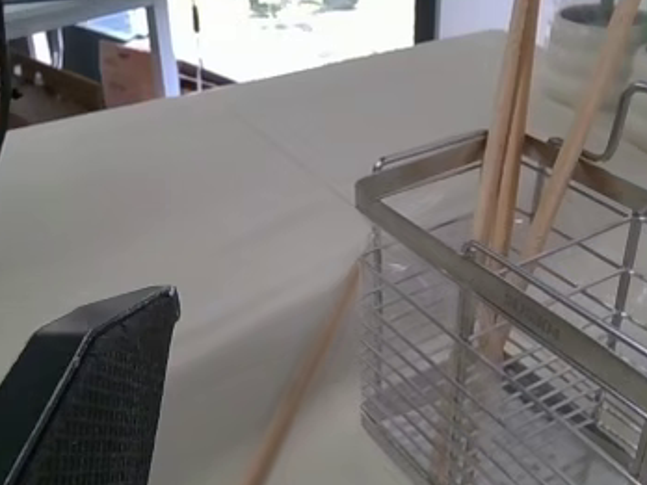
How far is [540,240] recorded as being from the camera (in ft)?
0.957

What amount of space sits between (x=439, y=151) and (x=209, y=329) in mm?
187

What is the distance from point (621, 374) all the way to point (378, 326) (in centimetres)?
14.0

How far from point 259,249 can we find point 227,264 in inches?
1.03

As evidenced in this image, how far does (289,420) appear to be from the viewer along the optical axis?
35.5 cm

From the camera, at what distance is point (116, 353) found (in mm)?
79

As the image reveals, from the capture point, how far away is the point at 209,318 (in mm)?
425

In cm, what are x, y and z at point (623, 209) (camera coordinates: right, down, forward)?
(11.0, -1.2, 26.9)

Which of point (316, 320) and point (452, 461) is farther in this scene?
point (316, 320)

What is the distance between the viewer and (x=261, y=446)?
341 millimetres

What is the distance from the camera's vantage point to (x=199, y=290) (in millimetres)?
450

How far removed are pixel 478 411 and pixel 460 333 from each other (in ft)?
0.128

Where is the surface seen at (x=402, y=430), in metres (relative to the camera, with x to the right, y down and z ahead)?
(0.037, 0.088, 0.340)

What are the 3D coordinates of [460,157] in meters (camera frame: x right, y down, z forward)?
(0.056, -0.035, 0.301)

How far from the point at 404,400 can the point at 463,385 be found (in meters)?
0.089

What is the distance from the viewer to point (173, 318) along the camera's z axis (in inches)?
3.93

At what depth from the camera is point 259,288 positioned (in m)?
0.449

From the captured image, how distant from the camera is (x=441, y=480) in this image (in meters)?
0.310

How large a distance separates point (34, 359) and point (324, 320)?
35.2 centimetres
